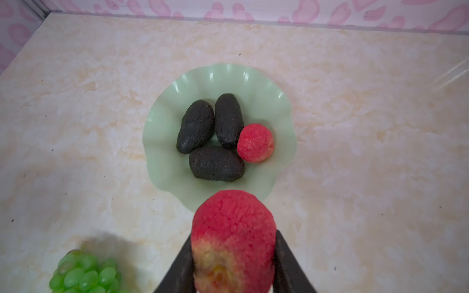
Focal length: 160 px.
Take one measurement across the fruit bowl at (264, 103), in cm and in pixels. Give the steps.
Real span ≈ 21.5 cm
Opposite edges: (144, 147), (292, 123)
Span in the image = √((292 - 144)² + (147 - 123)²) = 150 px
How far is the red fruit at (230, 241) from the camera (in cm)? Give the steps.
Real span ≈ 3.6 cm
Opposite edges: (190, 241), (275, 241)
Span in the image = 275 - 190 = 85 px
Depth = focal length · real span / span in the image = 160 · 3.6 / 85 = 6.8 cm
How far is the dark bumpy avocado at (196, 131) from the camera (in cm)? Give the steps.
Real span ≈ 8.0 cm
Opposite edges: (191, 151), (204, 101)
Span in the image = √((204 - 191)² + (151 - 101)²) = 52 px
Depth = focal length · real span / span in the image = 160 · 8.0 / 52 = 24.6 cm
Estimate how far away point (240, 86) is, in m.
0.286
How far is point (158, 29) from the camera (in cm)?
42.1
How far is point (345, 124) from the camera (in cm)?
29.4
